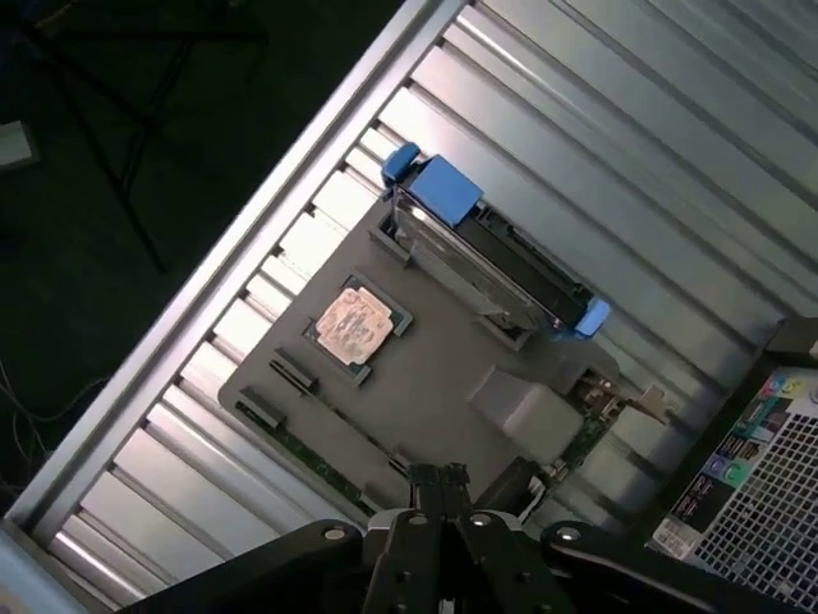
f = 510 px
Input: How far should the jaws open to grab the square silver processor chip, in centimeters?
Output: 4.4
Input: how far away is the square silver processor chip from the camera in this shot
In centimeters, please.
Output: 34.9
